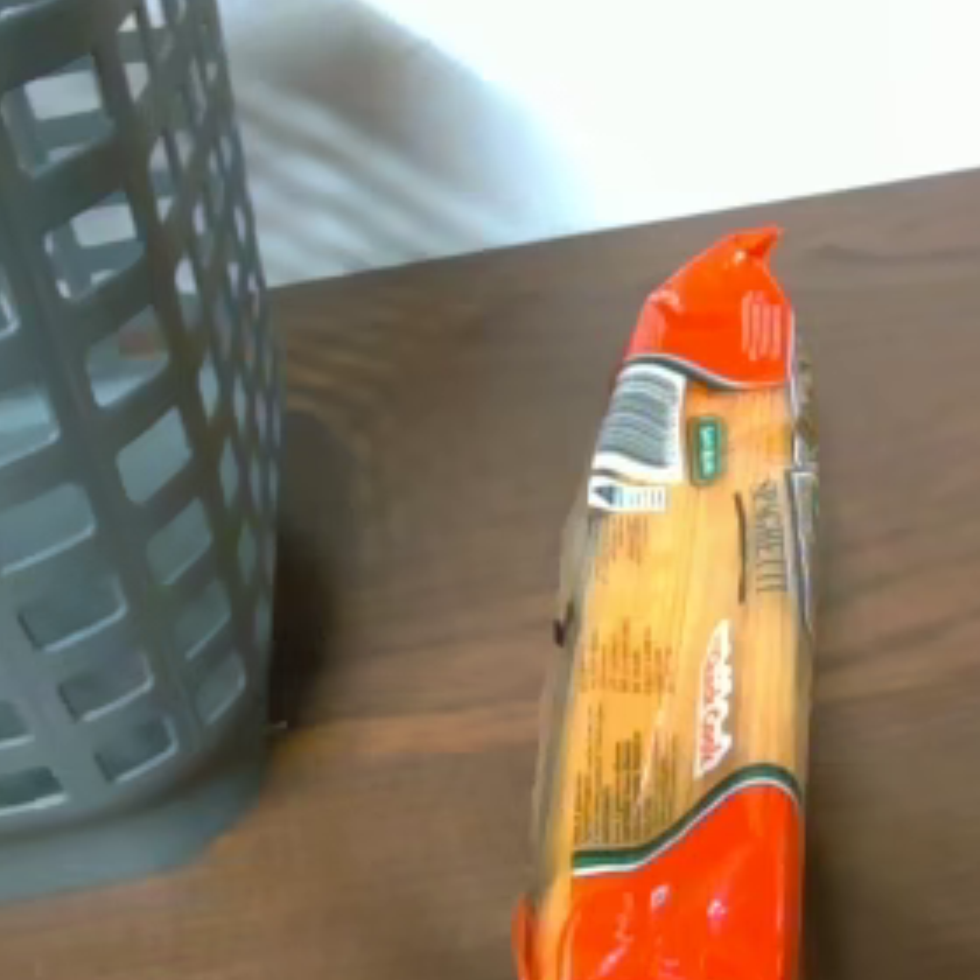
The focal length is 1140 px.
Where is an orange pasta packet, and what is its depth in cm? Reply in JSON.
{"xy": [659, 918], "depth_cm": 19.9}
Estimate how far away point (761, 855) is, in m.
0.200
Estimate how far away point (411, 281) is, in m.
0.574
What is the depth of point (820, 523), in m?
0.373
